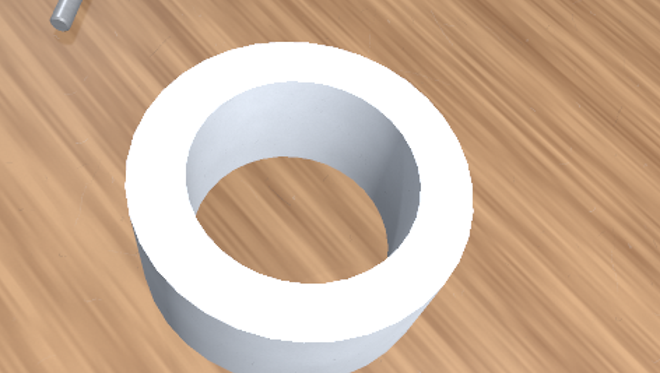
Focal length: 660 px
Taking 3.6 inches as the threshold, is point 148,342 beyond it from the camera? Yes.
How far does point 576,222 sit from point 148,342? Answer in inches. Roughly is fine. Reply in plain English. Straight line: 7 inches.
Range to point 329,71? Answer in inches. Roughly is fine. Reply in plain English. Somewhere near 9 inches.
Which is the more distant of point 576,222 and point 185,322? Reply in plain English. That would be point 576,222.
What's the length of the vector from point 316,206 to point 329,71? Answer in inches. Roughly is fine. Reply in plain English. Around 2 inches, point to point.
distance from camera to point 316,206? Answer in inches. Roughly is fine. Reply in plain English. 10 inches.
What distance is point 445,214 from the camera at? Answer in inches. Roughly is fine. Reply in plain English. Looks like 8 inches.
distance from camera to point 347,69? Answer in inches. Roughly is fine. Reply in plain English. It's about 9 inches away.
